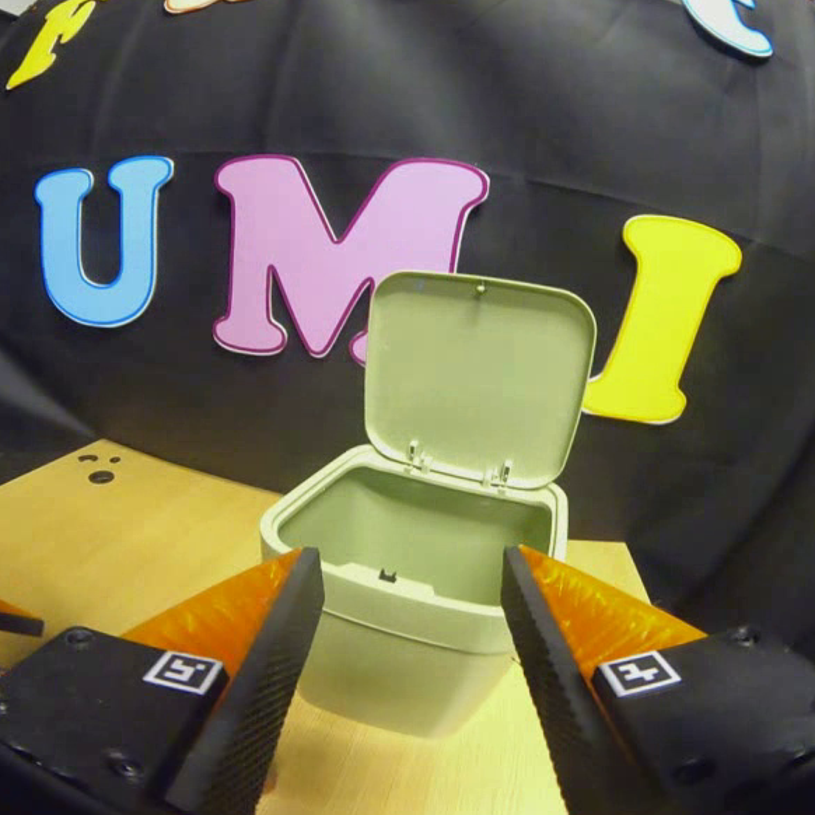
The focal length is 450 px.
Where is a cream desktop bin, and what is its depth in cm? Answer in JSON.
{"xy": [434, 496], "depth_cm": 41.8}
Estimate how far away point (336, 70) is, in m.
0.453
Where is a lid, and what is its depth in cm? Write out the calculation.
Location: (478, 353)
Opposite edges: (366, 358), (583, 397)
Size in pixels = sqrt((583 - 366)**2 + (397 - 358)**2) = 220 px
Real size ~ 19.4 cm
Depth = focal length * real size / size in pixels = 450 * 19.4 / 220 = 39.7 cm
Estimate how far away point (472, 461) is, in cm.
40.0
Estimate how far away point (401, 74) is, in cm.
44.6
